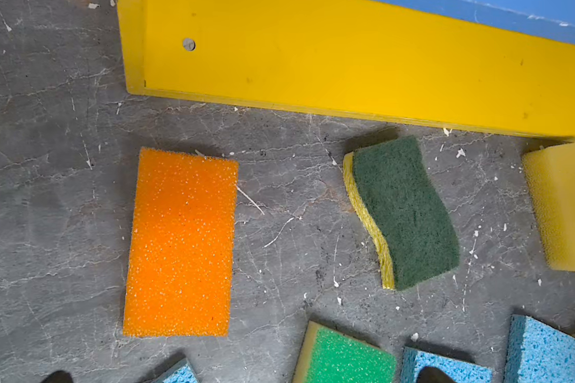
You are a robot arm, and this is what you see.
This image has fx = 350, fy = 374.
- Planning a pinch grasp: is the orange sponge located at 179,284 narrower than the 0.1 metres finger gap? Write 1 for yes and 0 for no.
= 1
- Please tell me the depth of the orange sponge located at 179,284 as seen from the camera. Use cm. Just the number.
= 22.9
